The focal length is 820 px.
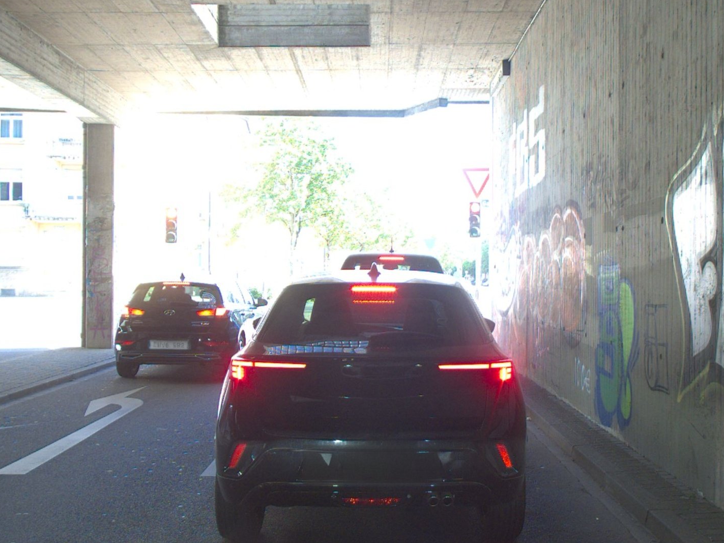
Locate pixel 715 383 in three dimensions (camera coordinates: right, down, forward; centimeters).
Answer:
(233, 71, 530)

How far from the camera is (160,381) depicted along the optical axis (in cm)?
1187

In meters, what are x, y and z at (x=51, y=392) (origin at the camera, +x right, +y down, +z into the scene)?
(-3.92, 1.46, 10.66)

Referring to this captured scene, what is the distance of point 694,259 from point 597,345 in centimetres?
265

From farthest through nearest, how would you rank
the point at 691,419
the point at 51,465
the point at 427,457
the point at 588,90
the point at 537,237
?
the point at 537,237 > the point at 588,90 > the point at 51,465 > the point at 691,419 > the point at 427,457

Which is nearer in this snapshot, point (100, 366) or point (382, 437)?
point (382, 437)

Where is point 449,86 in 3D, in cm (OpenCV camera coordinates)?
(163, -331, 1537)

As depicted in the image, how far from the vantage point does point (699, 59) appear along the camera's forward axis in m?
5.61

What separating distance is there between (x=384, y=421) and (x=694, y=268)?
277 centimetres

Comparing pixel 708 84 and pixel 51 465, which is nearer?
pixel 708 84

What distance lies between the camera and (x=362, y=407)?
4.21 meters

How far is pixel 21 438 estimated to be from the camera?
7737 mm

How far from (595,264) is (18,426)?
5.94m

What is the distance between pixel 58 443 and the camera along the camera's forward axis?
299 inches

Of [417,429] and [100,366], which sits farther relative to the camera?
[100,366]

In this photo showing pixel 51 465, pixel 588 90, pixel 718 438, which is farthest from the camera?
pixel 588 90

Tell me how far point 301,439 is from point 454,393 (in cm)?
83

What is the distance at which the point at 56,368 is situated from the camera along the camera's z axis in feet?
41.1

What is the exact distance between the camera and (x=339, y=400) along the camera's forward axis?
14.0 ft

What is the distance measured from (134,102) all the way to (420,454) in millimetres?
13910

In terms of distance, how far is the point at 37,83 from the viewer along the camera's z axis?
1226 centimetres

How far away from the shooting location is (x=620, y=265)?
24.2 ft

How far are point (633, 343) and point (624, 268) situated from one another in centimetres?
67
